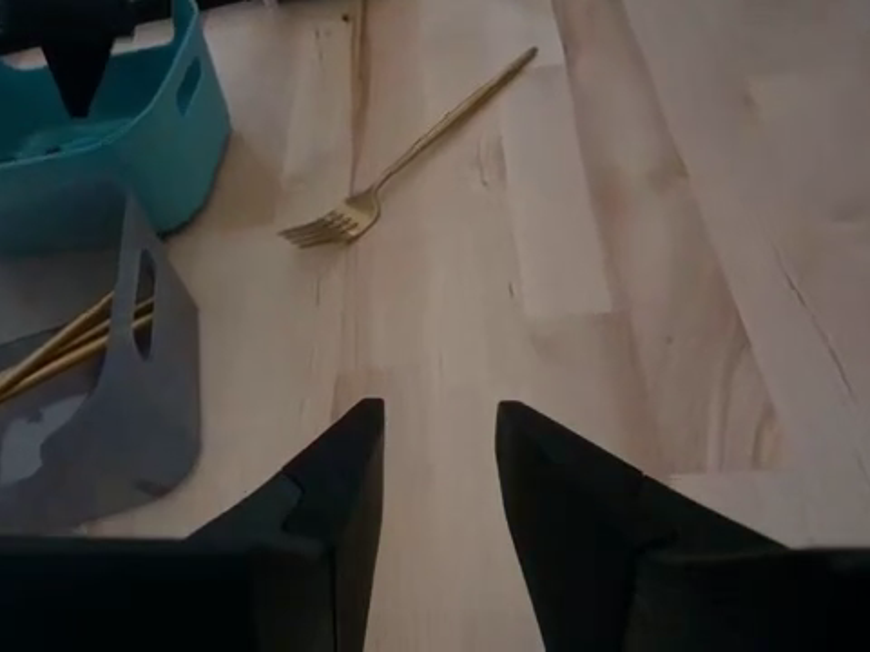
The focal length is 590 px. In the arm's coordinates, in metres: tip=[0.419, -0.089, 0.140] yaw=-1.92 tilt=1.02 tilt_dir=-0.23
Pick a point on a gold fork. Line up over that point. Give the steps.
Gold fork: pixel (437, 131)
Going straight down, the gripper lands at: (493, 600)
Error right in the image: about -0.005 m
Error up in the image: about 0.262 m
Image right, in the arm's axes = (cos(yaw), sin(yaw)) = (cos(-1.92), sin(-1.92)) = (-0.342, -0.940)
Image up, in the arm's axes = (-sin(yaw), cos(yaw)) = (0.940, -0.342)
Move = error right * image right + error up * image up = -0.005 * (-0.342, -0.940) + 0.262 * (0.940, -0.342) = (0.248, -0.085) m
Goal = tip + move = (0.419, -0.089) + (0.248, -0.085) = (0.667, -0.174) m
Distance to move = sqrt(0.248^2 + (-0.085)^2) = 0.262 m
Lined up before the move (within 0.02 m)? 0.262 >= 0.02, so no
